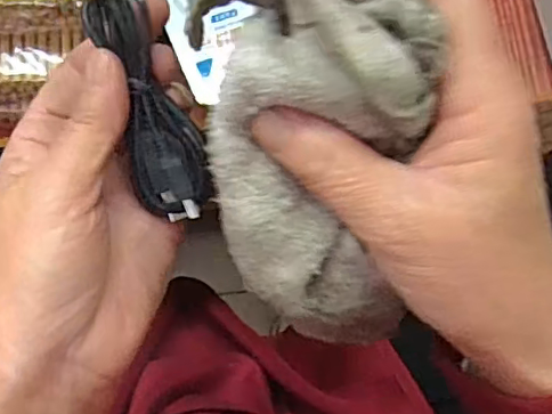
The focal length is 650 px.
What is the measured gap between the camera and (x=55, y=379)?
0.684 feet

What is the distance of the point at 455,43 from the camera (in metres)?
0.20

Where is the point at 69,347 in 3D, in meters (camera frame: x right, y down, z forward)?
(-0.070, 0.047, 0.208)

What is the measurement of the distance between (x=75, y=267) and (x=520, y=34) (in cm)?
40.9

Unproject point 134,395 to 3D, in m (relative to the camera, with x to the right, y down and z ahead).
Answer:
(-0.111, 0.145, 0.486)

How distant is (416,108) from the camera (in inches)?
7.72

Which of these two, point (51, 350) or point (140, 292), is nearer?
point (51, 350)

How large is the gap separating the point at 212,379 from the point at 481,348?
0.33m

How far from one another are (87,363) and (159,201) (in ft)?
0.21

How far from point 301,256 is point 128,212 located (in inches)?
2.71

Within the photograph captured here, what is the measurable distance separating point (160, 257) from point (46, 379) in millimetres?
62

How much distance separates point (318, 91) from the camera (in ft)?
0.64

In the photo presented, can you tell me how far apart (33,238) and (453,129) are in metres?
0.13

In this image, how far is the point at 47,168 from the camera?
0.674 feet

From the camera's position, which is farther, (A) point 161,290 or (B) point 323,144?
(A) point 161,290

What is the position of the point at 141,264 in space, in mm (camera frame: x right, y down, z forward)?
(-51, 21, 235)

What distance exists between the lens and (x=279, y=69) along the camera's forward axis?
0.638 ft

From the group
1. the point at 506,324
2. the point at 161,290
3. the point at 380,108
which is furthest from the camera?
the point at 161,290

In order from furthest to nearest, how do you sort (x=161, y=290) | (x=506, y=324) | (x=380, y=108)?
(x=161, y=290)
(x=506, y=324)
(x=380, y=108)

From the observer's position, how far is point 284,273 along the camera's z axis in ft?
0.75

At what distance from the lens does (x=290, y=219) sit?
223mm

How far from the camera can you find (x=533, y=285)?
0.21 m
